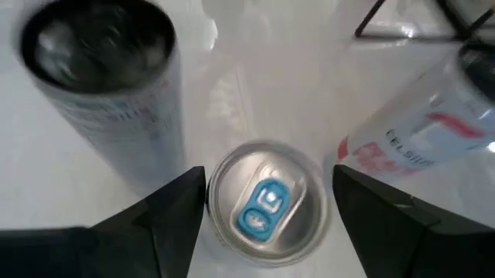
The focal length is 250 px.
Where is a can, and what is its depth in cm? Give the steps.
Pixel: (267, 199)
Edges: (209, 213), (326, 194)
Size in the image = √((326 − 209)² + (213 − 194)²) = 119 px
Actual size ≈ 4.5 cm
Depth = focal length × actual size ÷ size in the image = 250 × 4.5 ÷ 119 = 9.5 cm
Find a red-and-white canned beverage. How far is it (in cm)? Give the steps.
Pixel: (434, 123)
Edges: (401, 93), (446, 160)
Size in the image = √((446 − 401)² + (160 − 93)²) = 81 px
Actual size ≈ 5.1 cm
Depth = focal length × actual size ÷ size in the image = 250 × 5.1 ÷ 81 = 15.7 cm
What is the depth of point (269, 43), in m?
0.33
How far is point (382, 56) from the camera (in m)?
0.36
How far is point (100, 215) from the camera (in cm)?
20.5
